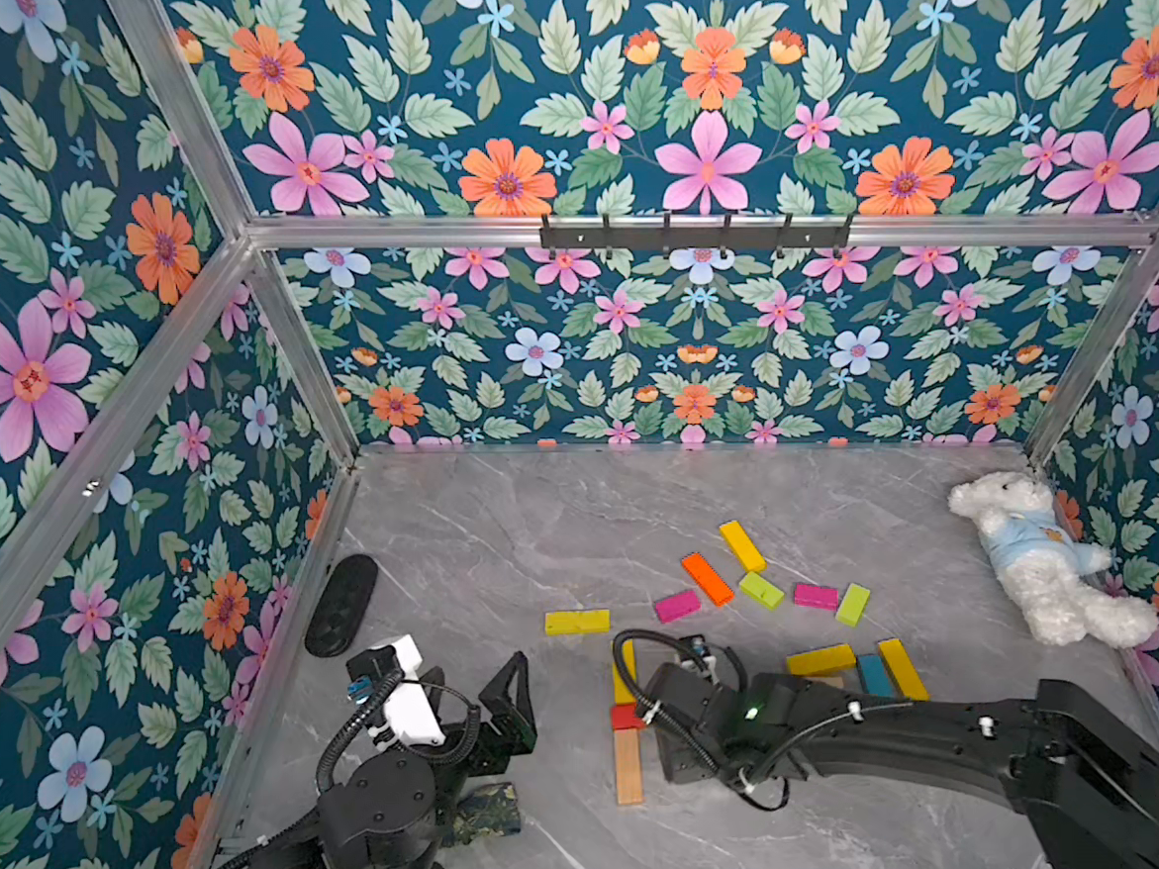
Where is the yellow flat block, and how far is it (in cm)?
(597, 621), 101.4 cm
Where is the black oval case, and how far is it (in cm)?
(344, 599), 100.8 cm
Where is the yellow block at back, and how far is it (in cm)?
(739, 541), 109.4 cm
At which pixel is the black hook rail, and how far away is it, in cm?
(728, 236), 93.5 cm
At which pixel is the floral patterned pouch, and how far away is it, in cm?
(500, 810), 83.4 cm
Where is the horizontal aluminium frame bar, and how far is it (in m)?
(257, 231), 0.947 m
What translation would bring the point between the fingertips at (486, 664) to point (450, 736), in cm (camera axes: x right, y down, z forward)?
-0.5, 3.7, -10.1
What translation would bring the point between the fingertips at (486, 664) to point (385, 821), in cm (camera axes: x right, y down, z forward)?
-1.4, 5.6, -21.6
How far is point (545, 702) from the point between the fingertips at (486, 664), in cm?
27.2
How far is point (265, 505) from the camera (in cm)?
104.9
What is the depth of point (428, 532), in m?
1.120
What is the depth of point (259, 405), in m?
1.036
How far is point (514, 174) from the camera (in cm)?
90.7
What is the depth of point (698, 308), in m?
1.068
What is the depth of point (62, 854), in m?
0.687
